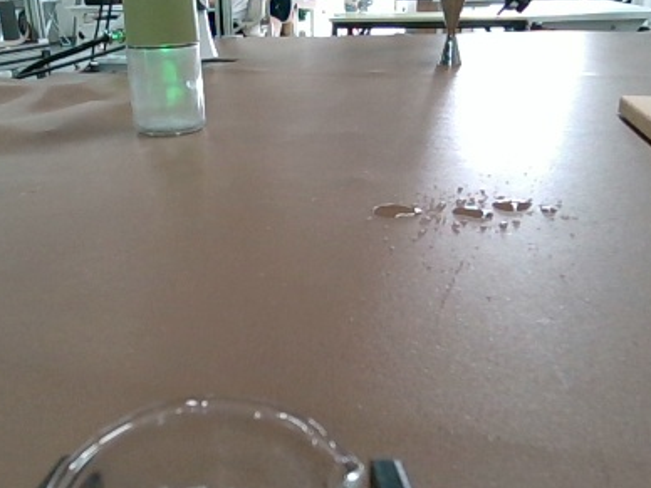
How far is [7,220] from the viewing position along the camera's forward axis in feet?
1.31

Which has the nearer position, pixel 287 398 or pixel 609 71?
pixel 287 398

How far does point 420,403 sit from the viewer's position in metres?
0.22

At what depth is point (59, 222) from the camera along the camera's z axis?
394 millimetres

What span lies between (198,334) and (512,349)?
12.4cm

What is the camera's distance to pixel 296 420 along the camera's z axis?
20.6 cm

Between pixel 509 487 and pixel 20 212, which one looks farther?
pixel 20 212

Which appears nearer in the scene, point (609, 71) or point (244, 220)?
point (244, 220)

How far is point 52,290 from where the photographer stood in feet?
0.99

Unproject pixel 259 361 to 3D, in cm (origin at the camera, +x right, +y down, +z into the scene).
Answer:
(-2.5, 4.4, 24.4)

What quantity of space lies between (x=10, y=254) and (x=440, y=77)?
2.454ft

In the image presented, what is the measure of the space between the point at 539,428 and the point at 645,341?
0.08 metres

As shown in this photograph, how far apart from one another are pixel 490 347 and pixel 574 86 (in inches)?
27.90

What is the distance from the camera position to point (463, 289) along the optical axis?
303 mm

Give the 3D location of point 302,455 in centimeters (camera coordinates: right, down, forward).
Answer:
(-0.6, 5.1, 15.6)

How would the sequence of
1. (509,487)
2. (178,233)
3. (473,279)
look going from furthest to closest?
(178,233), (473,279), (509,487)

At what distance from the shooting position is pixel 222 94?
852 millimetres

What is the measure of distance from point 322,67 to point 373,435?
0.97m

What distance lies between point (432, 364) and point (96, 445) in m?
0.13

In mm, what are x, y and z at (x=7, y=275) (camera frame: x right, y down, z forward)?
(-161, 16, 318)

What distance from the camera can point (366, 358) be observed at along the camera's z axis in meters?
0.25

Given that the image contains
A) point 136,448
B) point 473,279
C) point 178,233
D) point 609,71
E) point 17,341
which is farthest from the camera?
point 609,71

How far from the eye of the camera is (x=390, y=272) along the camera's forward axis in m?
0.32
